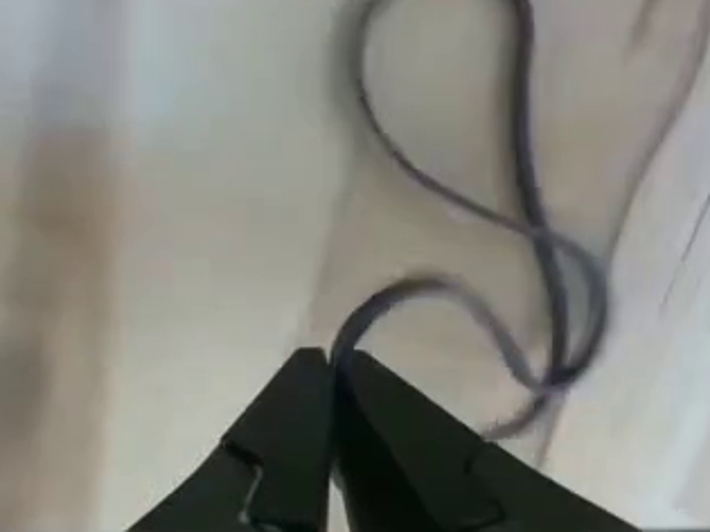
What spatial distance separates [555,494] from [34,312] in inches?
3.98

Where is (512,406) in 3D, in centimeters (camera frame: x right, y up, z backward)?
(3.1, -2.8, -15.2)

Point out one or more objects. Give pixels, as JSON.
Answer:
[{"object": "black rubber band", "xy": [474, 181]}]

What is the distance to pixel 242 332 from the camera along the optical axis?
0.138m

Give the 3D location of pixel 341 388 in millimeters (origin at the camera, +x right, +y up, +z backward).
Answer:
(-2, -15, -93)

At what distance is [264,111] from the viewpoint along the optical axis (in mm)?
127

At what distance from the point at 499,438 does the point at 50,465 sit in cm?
9.0

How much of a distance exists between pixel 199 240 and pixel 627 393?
3.59 inches

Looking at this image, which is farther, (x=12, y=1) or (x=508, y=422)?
(x=508, y=422)

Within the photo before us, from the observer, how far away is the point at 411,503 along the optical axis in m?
0.068

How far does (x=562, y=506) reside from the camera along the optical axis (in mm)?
64

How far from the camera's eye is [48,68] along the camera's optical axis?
0.120 m

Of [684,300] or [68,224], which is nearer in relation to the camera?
[68,224]

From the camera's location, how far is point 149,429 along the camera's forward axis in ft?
0.463

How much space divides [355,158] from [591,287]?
0.053m

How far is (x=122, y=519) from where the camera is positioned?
0.479 ft

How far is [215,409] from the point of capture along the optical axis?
142 millimetres

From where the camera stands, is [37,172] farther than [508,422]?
No
